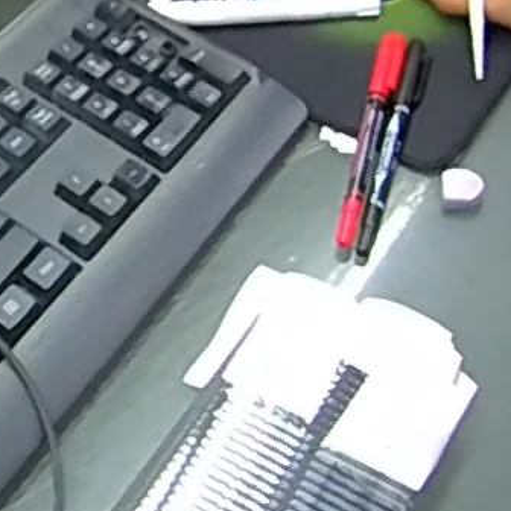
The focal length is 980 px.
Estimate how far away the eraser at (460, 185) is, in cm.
50.4
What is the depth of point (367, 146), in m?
0.517
